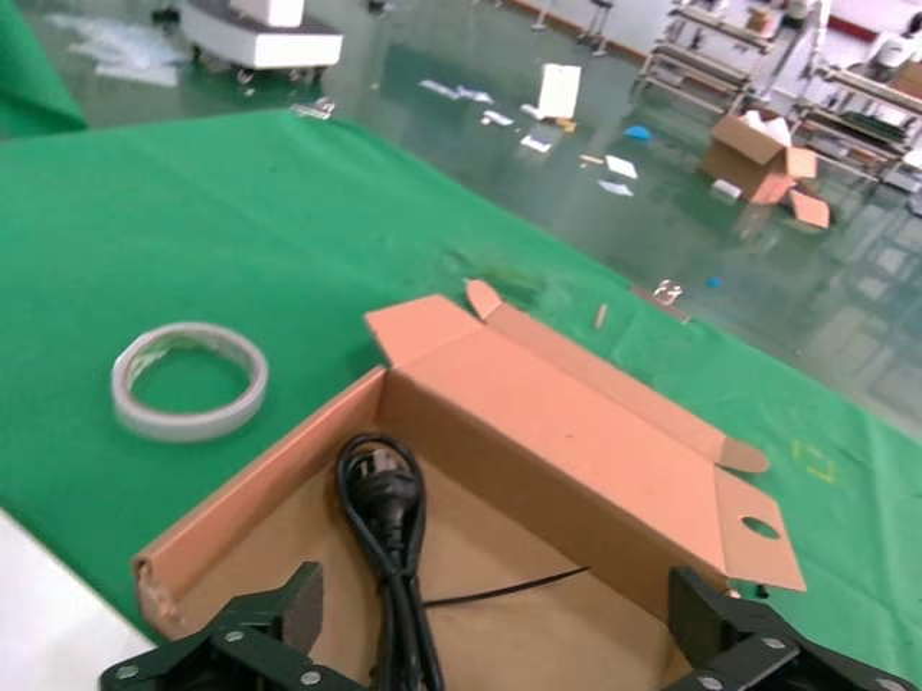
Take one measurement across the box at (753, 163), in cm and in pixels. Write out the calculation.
Real size ≈ 58.1 cm
Edge pixels: (710, 143), (793, 182)
Size in the image = √((793 - 710)² + (182 - 143)²) = 92 px
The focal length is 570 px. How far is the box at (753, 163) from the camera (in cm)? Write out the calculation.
Depth = focal length × real size / size in the image = 570 × 58.1 / 92 = 360.0 cm
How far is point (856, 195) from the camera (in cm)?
501.6
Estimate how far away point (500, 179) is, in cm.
293.9
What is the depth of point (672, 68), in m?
5.619
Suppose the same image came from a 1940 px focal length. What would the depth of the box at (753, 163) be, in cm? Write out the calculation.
Depth = focal length × real size / size in the image = 1940 × 58.1 / 92 = 1225.2 cm
